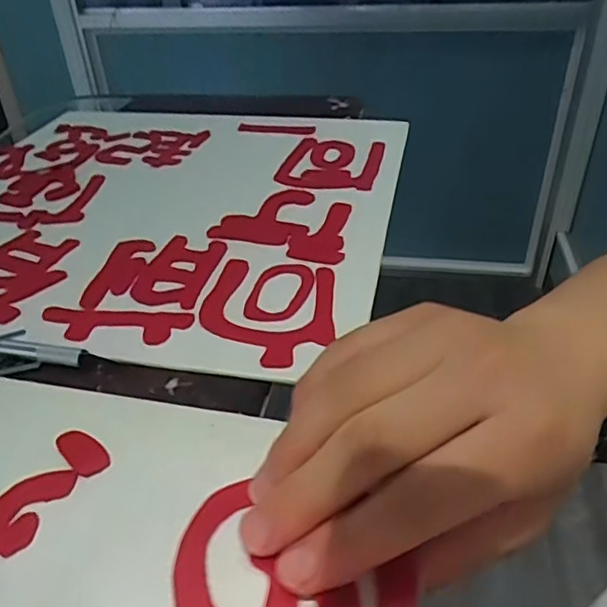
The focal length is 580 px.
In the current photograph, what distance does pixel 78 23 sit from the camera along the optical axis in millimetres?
1729

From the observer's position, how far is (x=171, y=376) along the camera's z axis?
9.48 inches

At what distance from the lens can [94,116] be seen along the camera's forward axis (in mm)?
509

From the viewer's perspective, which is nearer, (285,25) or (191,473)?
(191,473)

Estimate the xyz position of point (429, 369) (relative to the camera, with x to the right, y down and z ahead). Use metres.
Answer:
(0.038, 0.020, 0.175)

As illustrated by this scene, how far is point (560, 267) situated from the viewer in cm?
233.5

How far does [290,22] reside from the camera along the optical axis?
74.14 inches

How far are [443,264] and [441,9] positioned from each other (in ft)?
2.959

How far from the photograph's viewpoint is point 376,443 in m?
0.159

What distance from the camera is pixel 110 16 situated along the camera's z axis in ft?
5.741

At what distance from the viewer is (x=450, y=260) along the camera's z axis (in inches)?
89.30

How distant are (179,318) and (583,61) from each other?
227.8 cm

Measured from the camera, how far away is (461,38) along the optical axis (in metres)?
1.848

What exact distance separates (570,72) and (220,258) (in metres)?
2.223

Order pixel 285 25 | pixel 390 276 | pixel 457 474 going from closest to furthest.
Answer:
pixel 457 474 < pixel 285 25 < pixel 390 276

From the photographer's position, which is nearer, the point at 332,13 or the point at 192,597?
the point at 192,597

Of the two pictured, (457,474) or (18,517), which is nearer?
(457,474)

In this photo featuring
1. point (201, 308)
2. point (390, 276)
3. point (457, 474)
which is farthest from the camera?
point (390, 276)

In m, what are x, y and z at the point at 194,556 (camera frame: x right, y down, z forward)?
(-0.033, 0.076, 0.174)

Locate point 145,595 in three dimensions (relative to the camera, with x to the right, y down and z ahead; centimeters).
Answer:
(-4.5, 8.3, 16.5)

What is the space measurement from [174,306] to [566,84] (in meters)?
2.257

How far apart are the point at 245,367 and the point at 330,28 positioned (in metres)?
2.027

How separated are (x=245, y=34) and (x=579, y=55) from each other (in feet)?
3.862
